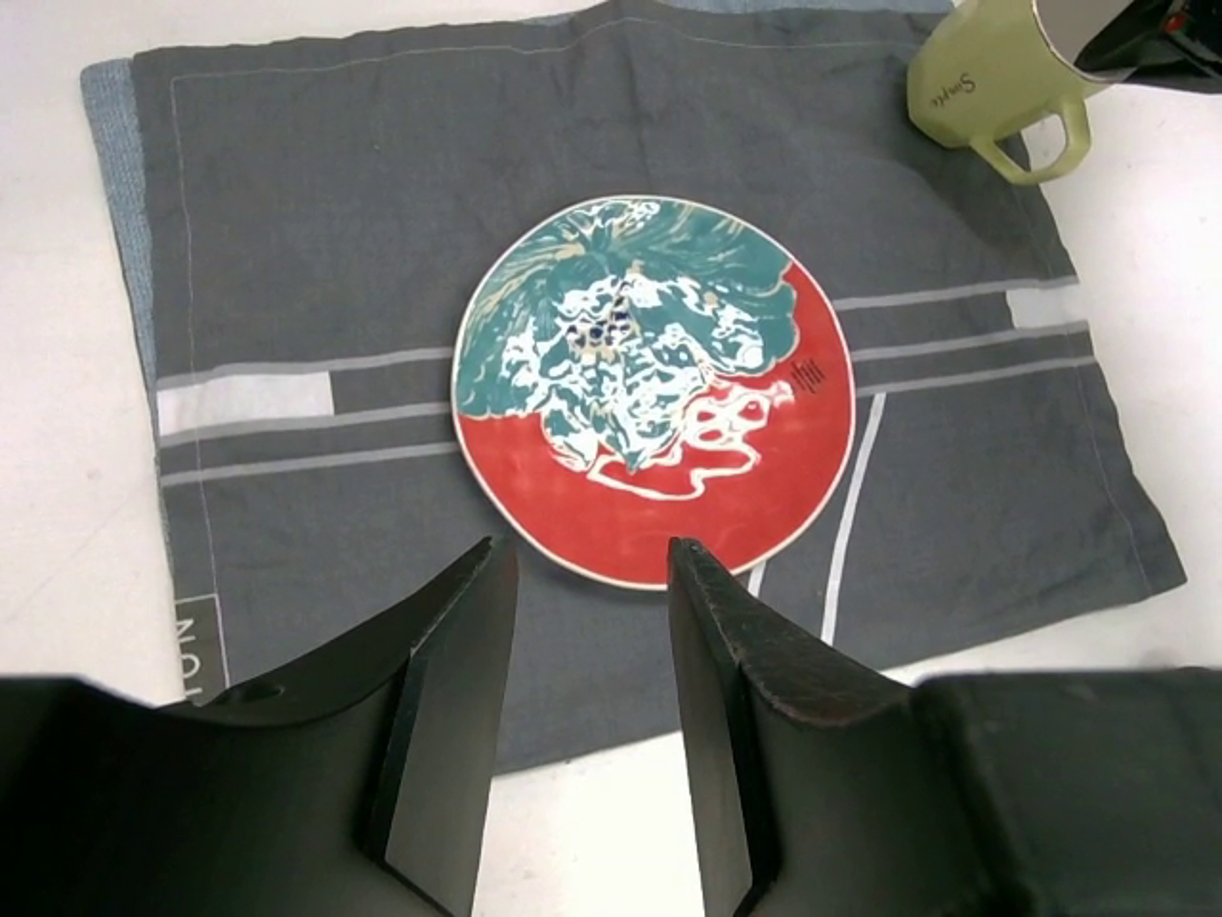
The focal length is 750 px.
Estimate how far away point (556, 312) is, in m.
0.408
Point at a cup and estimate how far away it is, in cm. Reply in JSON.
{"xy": [990, 75], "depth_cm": 39.6}
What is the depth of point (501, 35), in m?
0.431
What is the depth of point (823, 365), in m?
0.414
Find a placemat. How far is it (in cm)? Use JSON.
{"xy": [337, 186], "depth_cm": 40.4}
